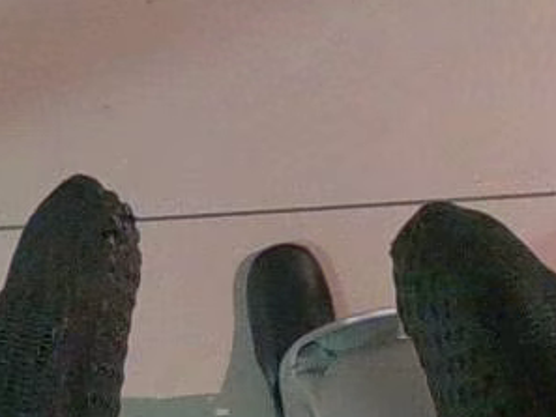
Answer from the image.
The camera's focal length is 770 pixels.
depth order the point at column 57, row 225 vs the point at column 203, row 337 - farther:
the point at column 203, row 337
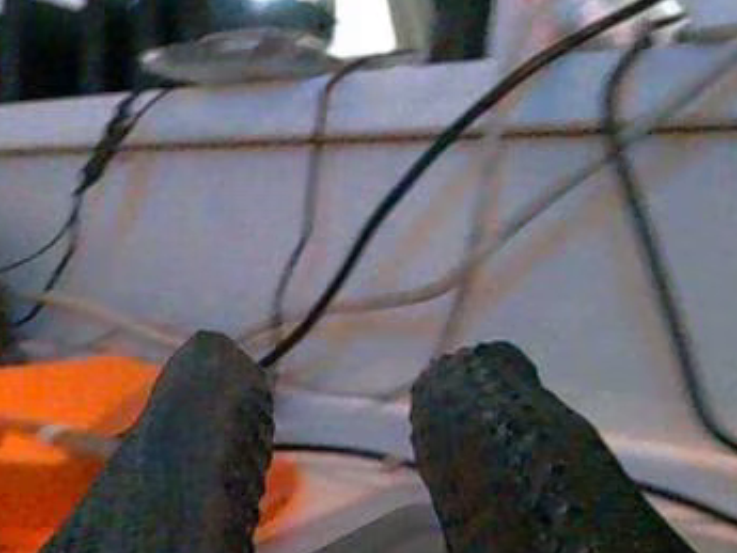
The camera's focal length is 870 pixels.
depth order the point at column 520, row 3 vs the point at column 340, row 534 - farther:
the point at column 520, row 3
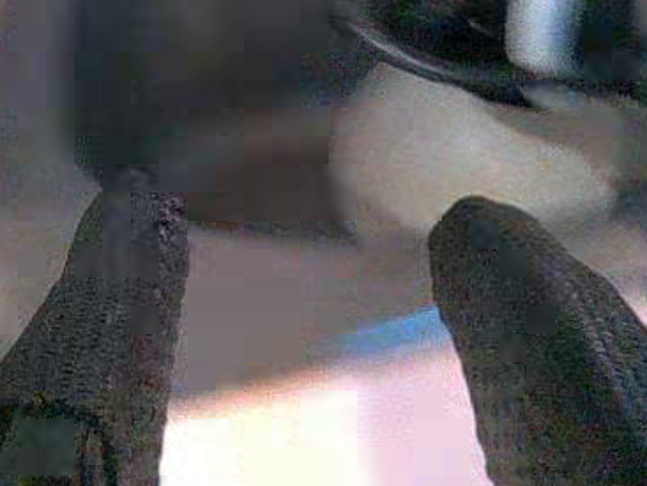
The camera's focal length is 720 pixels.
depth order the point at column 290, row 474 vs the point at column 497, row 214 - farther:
the point at column 290, row 474
